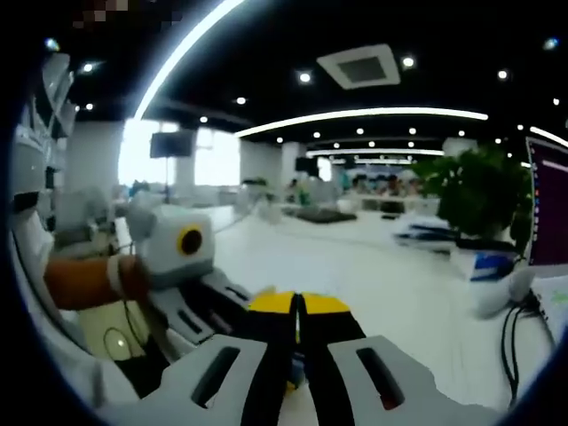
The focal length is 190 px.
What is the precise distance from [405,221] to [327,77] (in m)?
3.112

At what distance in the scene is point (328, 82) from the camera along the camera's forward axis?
9.391 ft

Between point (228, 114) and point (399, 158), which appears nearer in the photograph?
point (228, 114)

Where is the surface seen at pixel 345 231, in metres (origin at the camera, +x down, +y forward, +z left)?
(0.082, 0.626, -0.176)

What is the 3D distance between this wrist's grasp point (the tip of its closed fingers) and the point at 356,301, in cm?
13.7

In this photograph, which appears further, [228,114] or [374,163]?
[374,163]

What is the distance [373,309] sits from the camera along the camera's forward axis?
198mm

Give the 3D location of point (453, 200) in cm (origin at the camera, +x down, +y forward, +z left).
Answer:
(-1.4, 28.2, -32.5)

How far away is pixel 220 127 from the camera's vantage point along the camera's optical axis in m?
4.671

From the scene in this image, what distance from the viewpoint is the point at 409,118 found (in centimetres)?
376.0

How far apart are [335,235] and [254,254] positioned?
0.890ft

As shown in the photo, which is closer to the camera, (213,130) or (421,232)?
(421,232)

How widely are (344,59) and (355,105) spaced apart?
1.793 metres

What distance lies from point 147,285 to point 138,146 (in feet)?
15.094

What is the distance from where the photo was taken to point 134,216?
11.4cm

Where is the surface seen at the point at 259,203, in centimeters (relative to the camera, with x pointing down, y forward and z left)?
(-1.5, 82.4, 15.2)

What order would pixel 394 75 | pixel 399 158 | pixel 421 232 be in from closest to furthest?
pixel 421 232 < pixel 394 75 < pixel 399 158

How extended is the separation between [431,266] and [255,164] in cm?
570.4

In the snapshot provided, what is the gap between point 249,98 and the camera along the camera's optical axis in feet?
11.666

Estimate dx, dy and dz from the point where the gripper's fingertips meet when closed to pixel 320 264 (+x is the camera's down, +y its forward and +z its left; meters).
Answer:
(0.055, 0.226, -0.041)

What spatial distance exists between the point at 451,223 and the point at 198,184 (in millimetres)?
4815

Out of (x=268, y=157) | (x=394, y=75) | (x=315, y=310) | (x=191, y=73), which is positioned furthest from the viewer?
(x=268, y=157)

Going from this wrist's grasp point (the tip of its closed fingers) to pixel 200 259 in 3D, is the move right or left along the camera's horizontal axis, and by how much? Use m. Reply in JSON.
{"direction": "left", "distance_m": 0.094}

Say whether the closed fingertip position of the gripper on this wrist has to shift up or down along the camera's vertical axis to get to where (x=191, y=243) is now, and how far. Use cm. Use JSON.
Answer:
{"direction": "up", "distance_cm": 2.5}

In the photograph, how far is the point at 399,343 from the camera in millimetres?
130

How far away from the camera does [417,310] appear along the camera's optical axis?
6.96 inches

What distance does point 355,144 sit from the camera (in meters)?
5.173
